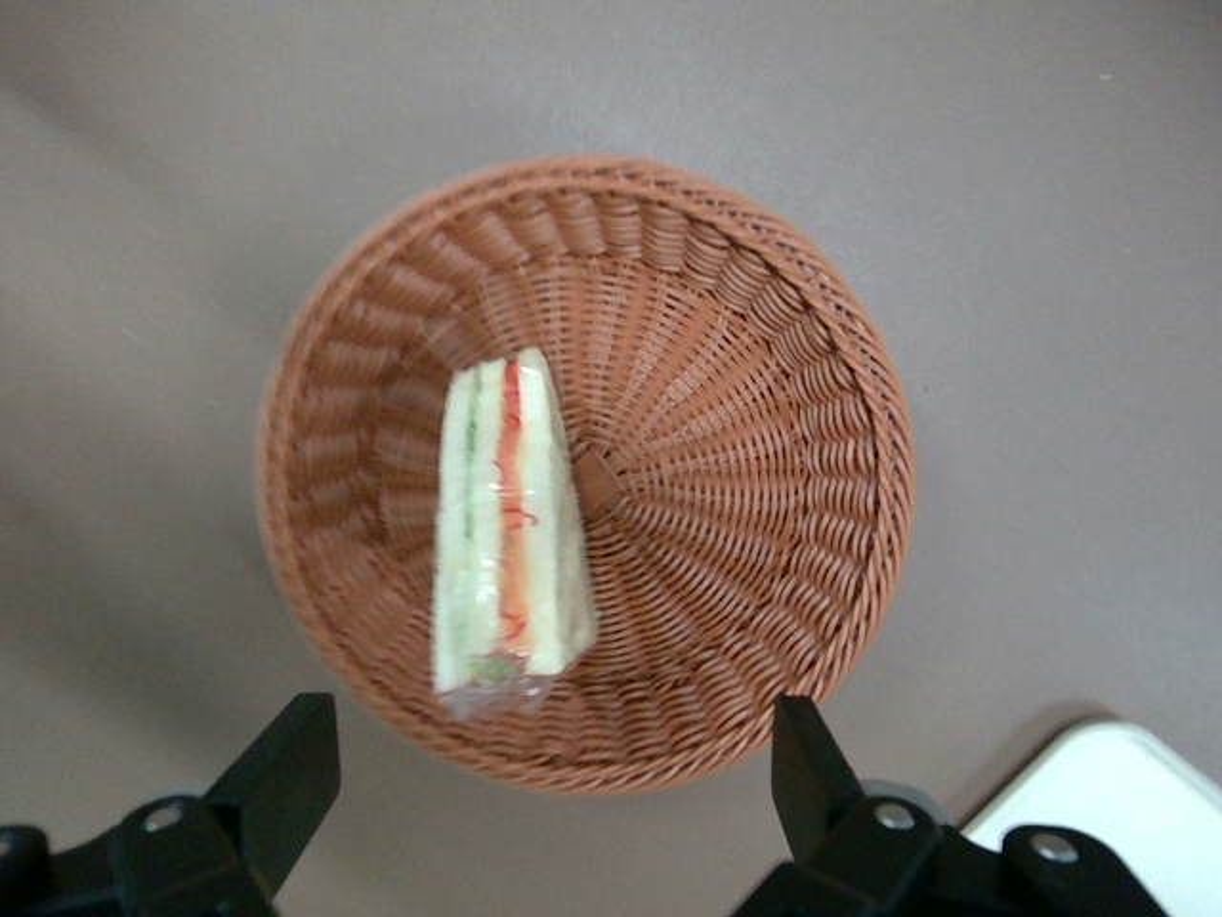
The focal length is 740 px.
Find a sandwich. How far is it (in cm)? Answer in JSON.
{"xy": [506, 526], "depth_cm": 29.8}
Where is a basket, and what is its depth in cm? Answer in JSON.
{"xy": [764, 480], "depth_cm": 37.1}
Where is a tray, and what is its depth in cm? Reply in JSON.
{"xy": [1127, 791], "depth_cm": 41.1}
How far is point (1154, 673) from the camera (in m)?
0.40
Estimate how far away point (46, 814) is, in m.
0.43
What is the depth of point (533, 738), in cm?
36.9
